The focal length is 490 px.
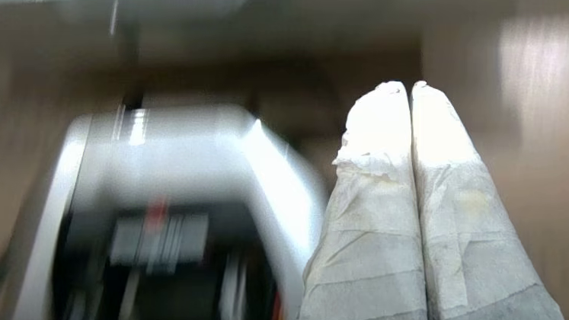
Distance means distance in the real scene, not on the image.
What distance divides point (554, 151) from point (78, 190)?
733 mm

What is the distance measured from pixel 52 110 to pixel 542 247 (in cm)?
93.5

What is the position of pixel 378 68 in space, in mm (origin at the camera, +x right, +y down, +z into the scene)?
(165, -163, 856)

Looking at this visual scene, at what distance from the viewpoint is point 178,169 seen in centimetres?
66.9

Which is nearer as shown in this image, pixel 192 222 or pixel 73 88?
pixel 192 222

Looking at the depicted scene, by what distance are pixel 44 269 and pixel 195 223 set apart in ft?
0.72

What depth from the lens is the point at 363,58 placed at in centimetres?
86.2

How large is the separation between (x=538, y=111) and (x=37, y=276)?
2.613 ft

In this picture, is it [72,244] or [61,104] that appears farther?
[61,104]

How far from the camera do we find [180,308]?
697mm

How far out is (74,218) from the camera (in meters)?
0.71

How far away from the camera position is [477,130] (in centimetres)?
81.8

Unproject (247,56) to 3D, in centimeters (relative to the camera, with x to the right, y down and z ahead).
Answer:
(-6.7, -19.3, 91.9)

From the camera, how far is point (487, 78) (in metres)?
0.81

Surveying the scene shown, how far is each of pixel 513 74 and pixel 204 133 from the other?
525 millimetres

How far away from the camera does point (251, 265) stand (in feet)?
2.18

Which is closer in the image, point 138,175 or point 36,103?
point 138,175

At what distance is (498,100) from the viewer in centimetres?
80.5

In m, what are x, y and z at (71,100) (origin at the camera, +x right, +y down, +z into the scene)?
(-0.400, -0.117, 1.002)

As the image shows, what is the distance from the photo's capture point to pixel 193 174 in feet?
2.18

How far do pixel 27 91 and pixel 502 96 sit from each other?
891 mm
